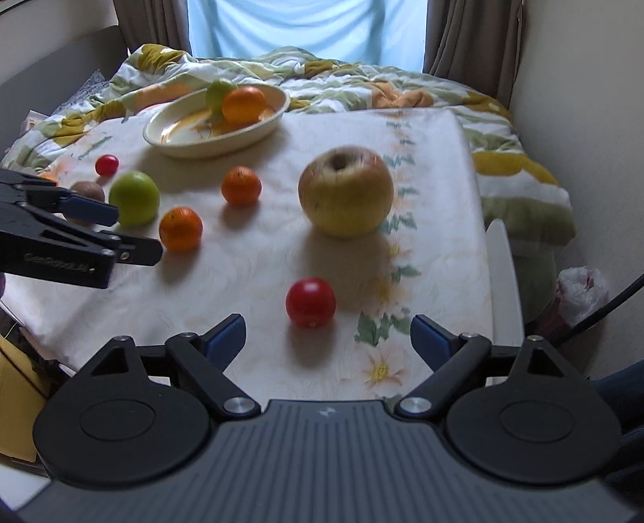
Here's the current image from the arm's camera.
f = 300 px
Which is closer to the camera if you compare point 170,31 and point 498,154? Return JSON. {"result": "point 498,154"}
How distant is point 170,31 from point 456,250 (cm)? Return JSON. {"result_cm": 174.7}
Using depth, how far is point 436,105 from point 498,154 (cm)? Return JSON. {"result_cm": 41.1}
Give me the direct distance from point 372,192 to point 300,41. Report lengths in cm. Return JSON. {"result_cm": 150.6}
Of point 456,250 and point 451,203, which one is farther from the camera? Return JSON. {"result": "point 451,203"}
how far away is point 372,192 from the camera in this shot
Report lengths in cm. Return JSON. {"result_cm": 19.4}
